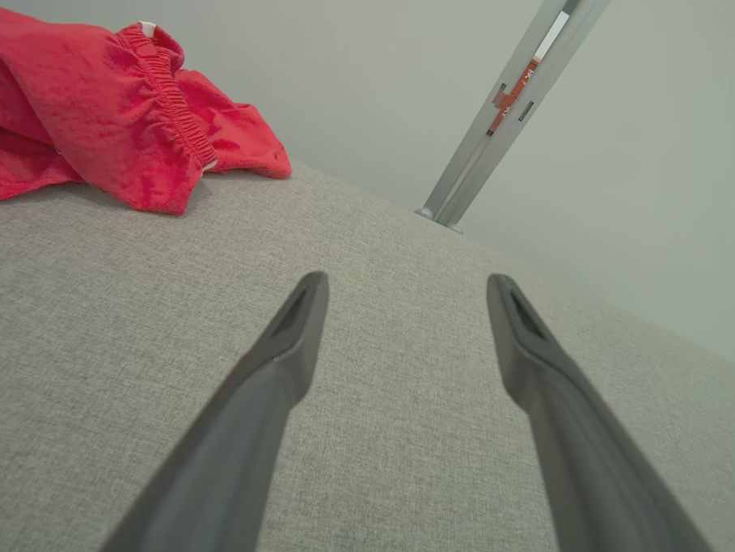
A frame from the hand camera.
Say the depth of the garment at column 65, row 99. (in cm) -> roughly 21.3 cm
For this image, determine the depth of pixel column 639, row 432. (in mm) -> roughly 307 mm
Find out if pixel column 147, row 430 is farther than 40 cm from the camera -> no
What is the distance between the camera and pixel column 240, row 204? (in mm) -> roughly 313 mm
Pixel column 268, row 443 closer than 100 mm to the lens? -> yes
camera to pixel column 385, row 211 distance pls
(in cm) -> roughly 41.9 cm
